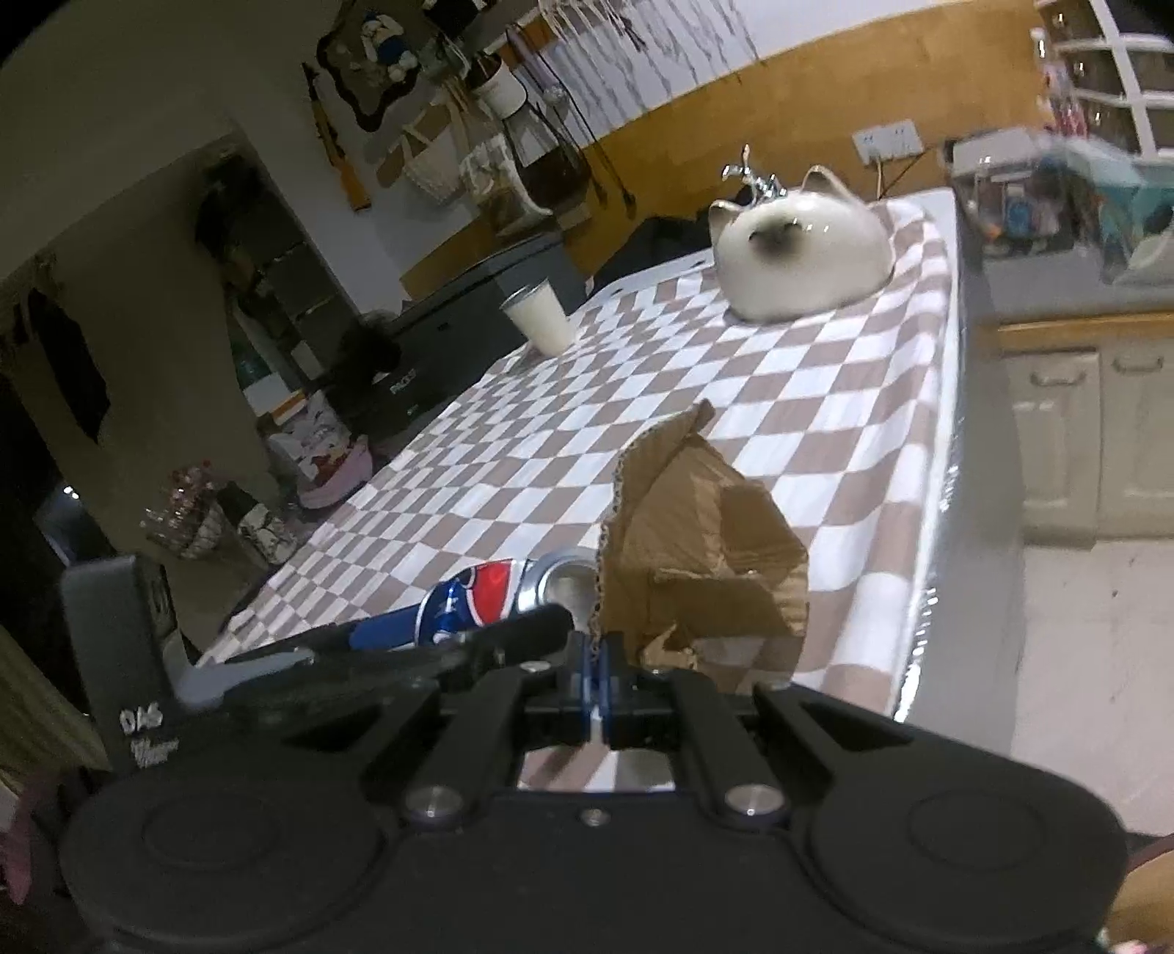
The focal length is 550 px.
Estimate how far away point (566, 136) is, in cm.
138.8
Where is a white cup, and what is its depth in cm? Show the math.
Position in the image: (539, 315)
Edge pixels: (521, 333), (563, 309)
Span in the image = √((563 − 521)² + (333 − 309)²) = 48 px
True span ≈ 6.8 cm
Distance from the camera = focal length × true span / span in the image = 550 × 6.8 / 48 = 77.9 cm
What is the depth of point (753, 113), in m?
1.087
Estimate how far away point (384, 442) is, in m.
2.154
